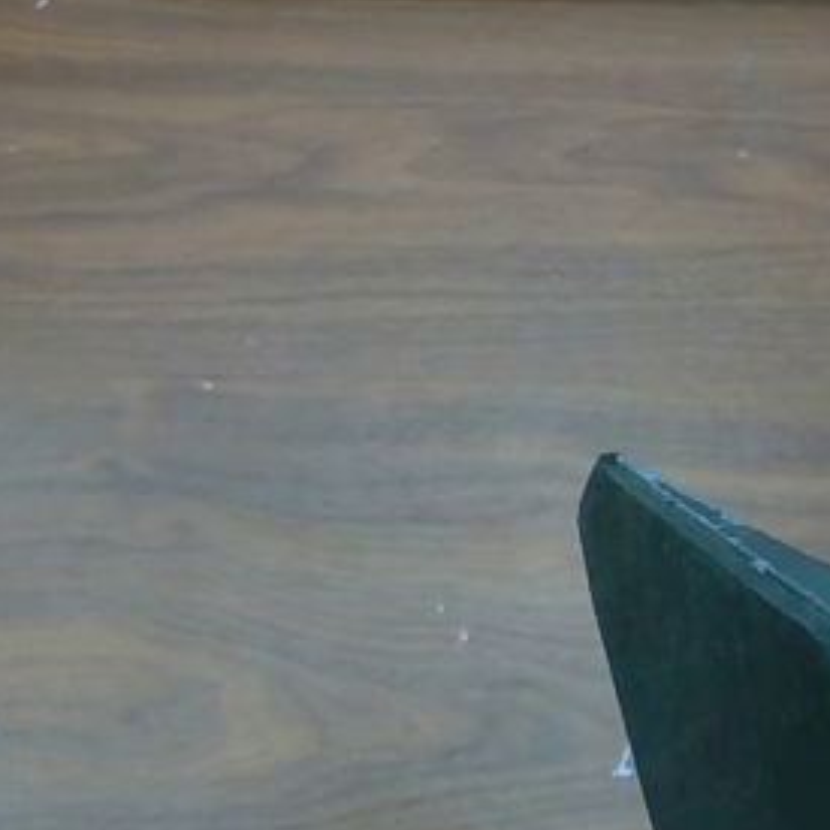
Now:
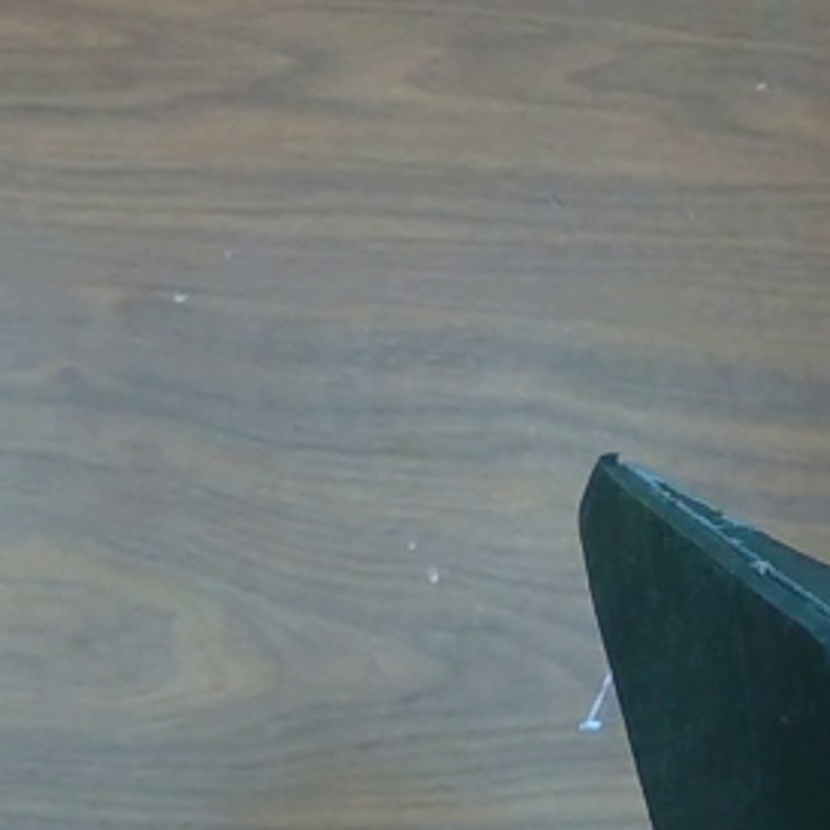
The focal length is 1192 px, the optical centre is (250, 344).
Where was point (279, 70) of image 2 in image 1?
[289, 167]
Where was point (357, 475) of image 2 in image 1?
[384, 543]
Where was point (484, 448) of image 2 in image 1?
[503, 511]
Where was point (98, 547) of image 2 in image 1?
[143, 625]
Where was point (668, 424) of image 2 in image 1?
[677, 478]
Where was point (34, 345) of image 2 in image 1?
[75, 437]
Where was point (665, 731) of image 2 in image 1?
on the gripper
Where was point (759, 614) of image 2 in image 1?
on the gripper
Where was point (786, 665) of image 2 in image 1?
on the gripper
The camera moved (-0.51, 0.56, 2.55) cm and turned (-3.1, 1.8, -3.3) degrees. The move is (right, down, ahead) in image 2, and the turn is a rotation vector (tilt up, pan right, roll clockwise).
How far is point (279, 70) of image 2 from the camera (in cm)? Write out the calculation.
Match in image 1: (289, 167)
Lens distortion: small
Corrected for the turn = (289, 167) rotated by (3.1, -1.8, 3.3) degrees = (264, 102)
Disparity in y = 102 - 70 = 32 px
Pixels from centre = 102 - 344 = -242 px
Depth = (focal length * move down - pixels from centre * move ahead) / disparity = (1192 * 0.56 - (-242) * 2.55) / 32 = (667.52 - (-617.1)) / 32 = 1284.62 / 32 = 40.1 cm
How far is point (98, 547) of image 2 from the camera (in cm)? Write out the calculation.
Match in image 1: (143, 625)
Lens distortion: small
Corrected for the turn = (143, 625) rotated by (3.1, -1.8, 3.3) degrees = (92, 551)
Disparity in x = 92 - 98 = -6 px, too small to triangulate
Estimated depth ~ 37.7 cm
